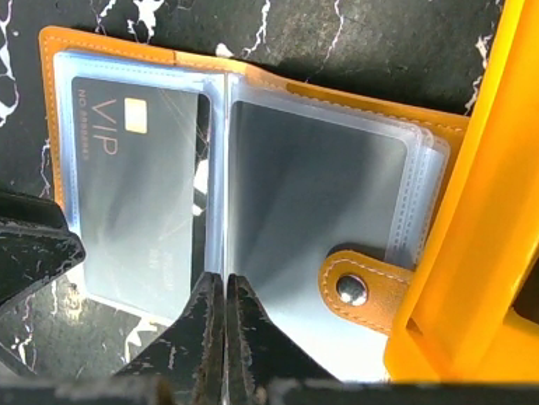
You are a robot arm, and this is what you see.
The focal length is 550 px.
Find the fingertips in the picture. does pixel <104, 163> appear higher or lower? Higher.
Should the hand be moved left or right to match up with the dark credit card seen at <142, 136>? Left.
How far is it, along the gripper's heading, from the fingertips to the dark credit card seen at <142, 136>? 5.7 cm.
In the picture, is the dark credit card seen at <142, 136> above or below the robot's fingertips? Above.
